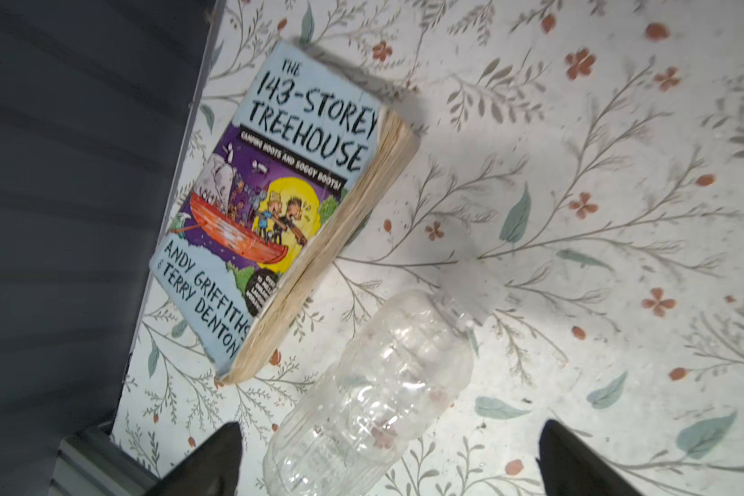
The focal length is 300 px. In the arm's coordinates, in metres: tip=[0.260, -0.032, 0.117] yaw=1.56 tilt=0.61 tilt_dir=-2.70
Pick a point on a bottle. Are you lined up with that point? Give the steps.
Bottle: pixel (367, 407)
Going straight down, the gripper lands at: (419, 386)
Offset right in the picture ≈ -0.027 m
Offset up in the picture ≈ -0.011 m
Picture right, in the arm's axes = (cos(yaw), sin(yaw)) = (cos(1.56), sin(1.56)) = (0.011, 1.000)
Picture up, in the arm's axes = (-sin(yaw), cos(yaw)) = (-1.000, 0.011)
Move = offset right * picture right + offset up * picture up = -0.027 * (0.011, 1.000) + (-0.011) * (-1.000, 0.011) = (0.011, -0.027) m
Target = tip + move = (0.260, -0.032) + (0.011, -0.027) = (0.271, -0.059) m
Distance to move = sqrt(0.011^2 + (-0.027)^2) = 0.029 m
Lined up (within 0.02 m)? 0.029 >= 0.02, so no
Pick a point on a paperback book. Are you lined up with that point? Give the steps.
Paperback book: pixel (279, 197)
Going straight down, the gripper lands at: (419, 386)
Offset right in the picture ≈ -0.100 m
Offset up in the picture ≈ 0.103 m
Picture right, in the arm's axes = (cos(yaw), sin(yaw)) = (cos(1.56), sin(1.56)) = (0.011, 1.000)
Picture up, in the arm's axes = (-sin(yaw), cos(yaw)) = (-1.000, 0.011)
Move = offset right * picture right + offset up * picture up = -0.100 * (0.011, 1.000) + 0.103 * (-1.000, 0.011) = (-0.104, -0.099) m
Target = tip + move = (0.260, -0.032) + (-0.104, -0.099) = (0.156, -0.131) m
Distance to move = sqrt((-0.104)^2 + (-0.099)^2) = 0.144 m
Lined up (within 0.02 m)? 0.144 >= 0.02, so no
